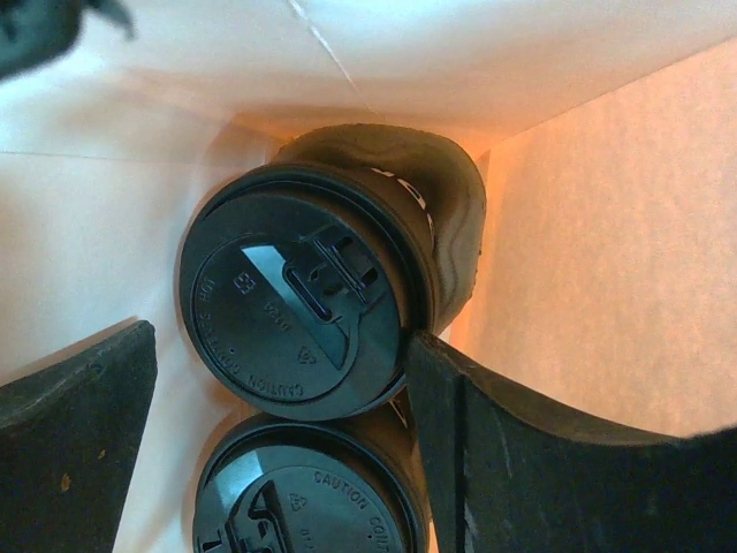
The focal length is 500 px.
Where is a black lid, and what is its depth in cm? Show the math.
Location: (291, 293)
Endpoints: (293, 187), (293, 417)
Apparent size = 417 - 187 = 230 px
True size ~ 6.2 cm
Distance from the camera = focal length * true size / apparent size = 500 * 6.2 / 230 = 13.5 cm
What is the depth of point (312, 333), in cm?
13.0
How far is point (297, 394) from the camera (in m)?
0.134
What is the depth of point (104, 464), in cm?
10.8
